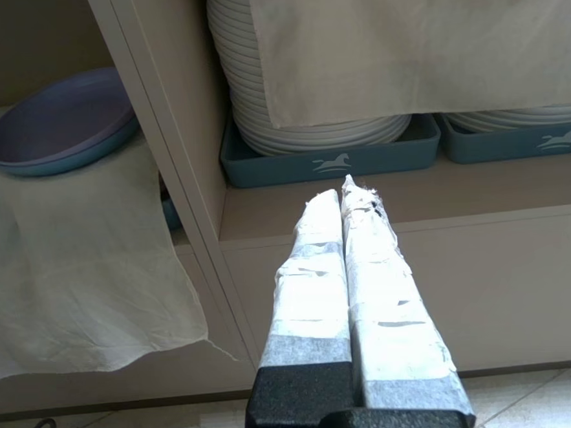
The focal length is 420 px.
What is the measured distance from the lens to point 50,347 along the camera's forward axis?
0.485 meters

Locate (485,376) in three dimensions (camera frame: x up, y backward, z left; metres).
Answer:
(-0.276, -0.680, -0.340)

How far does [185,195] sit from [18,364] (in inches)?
11.69

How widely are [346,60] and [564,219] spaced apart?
292 mm

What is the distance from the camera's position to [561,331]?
58.4 centimetres

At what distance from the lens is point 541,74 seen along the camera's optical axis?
413 millimetres

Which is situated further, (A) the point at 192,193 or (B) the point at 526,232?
(B) the point at 526,232

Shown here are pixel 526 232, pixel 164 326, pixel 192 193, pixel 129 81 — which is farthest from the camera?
pixel 164 326

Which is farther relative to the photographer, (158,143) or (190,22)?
(190,22)

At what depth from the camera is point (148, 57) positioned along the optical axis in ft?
1.059

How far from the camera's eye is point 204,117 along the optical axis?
448 millimetres

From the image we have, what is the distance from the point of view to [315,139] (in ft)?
1.556

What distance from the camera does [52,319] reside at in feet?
1.553

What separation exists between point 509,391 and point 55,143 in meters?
0.751

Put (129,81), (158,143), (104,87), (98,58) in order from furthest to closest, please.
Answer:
1. (98,58)
2. (104,87)
3. (158,143)
4. (129,81)

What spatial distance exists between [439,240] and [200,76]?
31.4cm

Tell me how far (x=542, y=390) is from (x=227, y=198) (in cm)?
59.4

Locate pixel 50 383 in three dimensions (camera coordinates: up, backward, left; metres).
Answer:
(-0.267, -0.663, 0.369)

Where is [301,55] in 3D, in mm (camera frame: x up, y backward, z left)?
(155, -411, -16)

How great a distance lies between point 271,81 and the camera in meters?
0.430

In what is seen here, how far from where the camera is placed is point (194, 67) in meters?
0.428

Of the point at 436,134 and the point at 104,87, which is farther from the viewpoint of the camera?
the point at 104,87

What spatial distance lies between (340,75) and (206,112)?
15.0 centimetres
